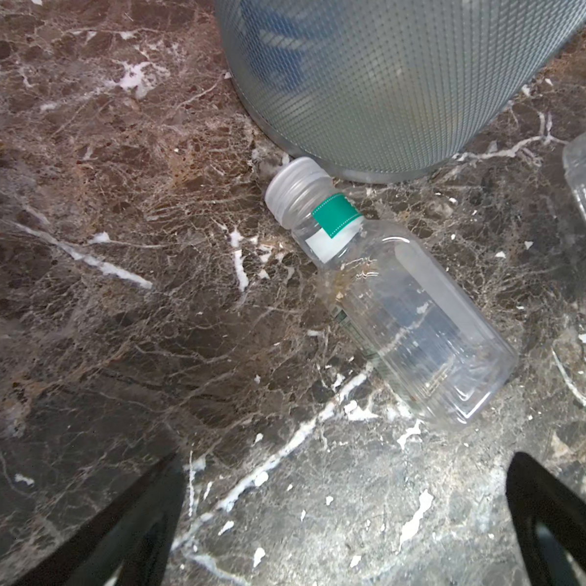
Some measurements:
### hmm, the long bottle seen at [441, 355]... left of my hand or right?
Options: right | left
right

### Compute the distance along the gripper's forward axis from the finger tips to the long bottle seen at [441, 355].
Options: 46 millimetres | 70 millimetres
70 millimetres

